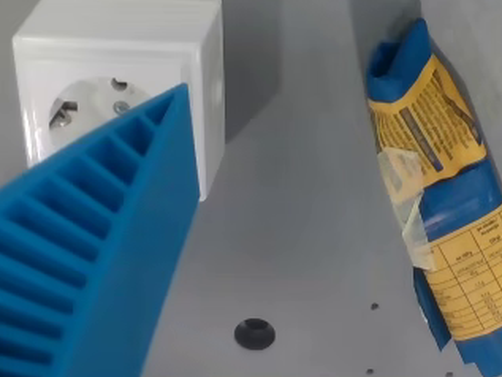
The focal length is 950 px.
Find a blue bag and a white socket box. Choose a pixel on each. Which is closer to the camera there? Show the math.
Blue bag: pixel (448, 213), depth ≈ 36.9 cm
White socket box: pixel (124, 78), depth ≈ 31.9 cm
Depths: 31.9 < 36.9
Answer: white socket box
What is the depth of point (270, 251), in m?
0.404
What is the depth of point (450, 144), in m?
0.358
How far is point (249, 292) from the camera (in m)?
0.413
